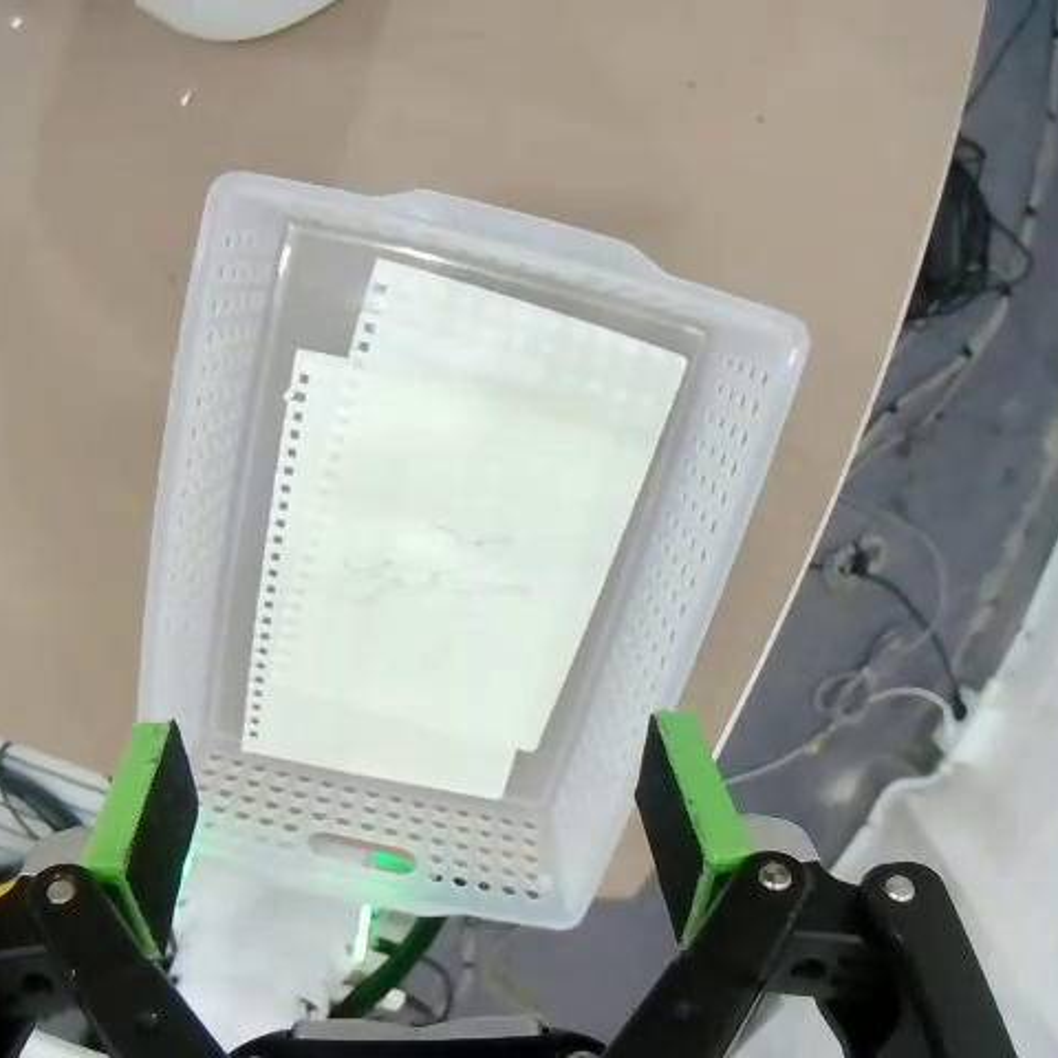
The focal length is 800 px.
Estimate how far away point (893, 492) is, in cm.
127.8
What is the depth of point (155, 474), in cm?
35.3
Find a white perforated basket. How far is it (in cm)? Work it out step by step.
Pixel: (287, 252)
Opposite edges: (158, 487), (706, 624)
Size in the image = sqrt((706 - 158)**2 + (624 - 487)**2) = 565 px
Actual size ~ 21.2 cm
Depth = focal length * actual size / size in the image = 800 * 21.2 / 565 = 30.0 cm
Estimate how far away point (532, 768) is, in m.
0.405
